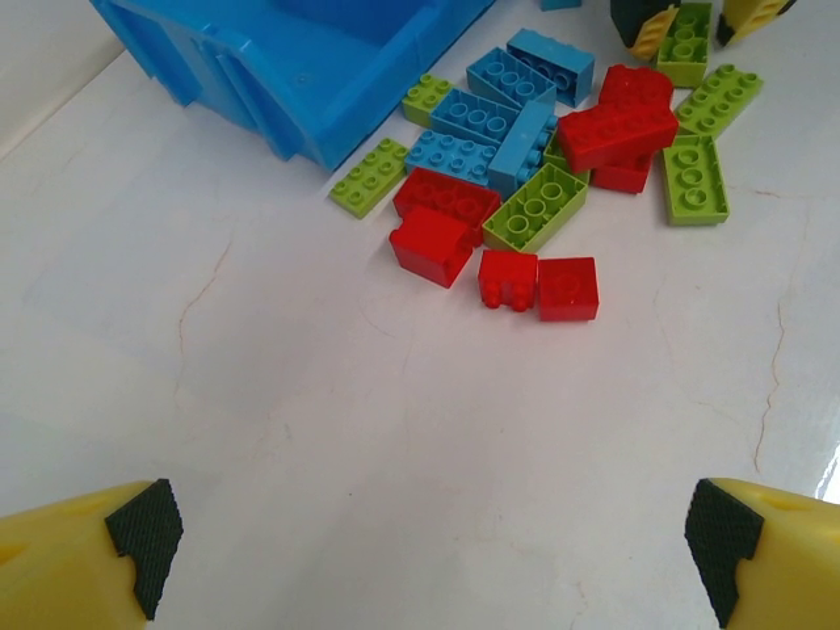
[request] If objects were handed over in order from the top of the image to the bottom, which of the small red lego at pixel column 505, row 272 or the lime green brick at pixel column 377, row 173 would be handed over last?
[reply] the small red lego
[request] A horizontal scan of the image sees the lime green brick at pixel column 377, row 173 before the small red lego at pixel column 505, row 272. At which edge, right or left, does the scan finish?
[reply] right
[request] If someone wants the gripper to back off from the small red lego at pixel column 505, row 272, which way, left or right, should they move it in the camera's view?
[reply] left
